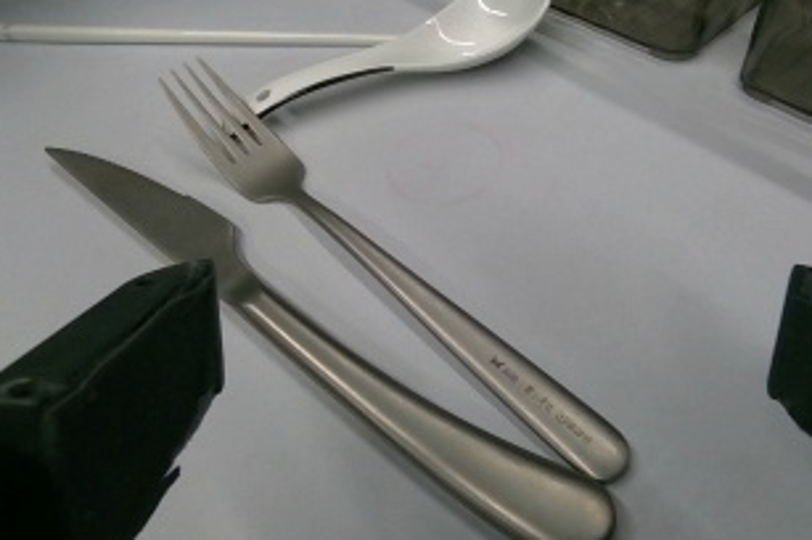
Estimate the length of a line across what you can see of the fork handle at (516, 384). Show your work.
True span: about 10.1 cm
Edge pixels: (333, 237), (622, 469)
Apparent span = sqrt((622 - 333)^2 + (469 - 237)^2) = 371 px
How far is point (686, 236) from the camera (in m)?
0.16
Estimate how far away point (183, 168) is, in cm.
21.1
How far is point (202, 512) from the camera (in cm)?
13.2
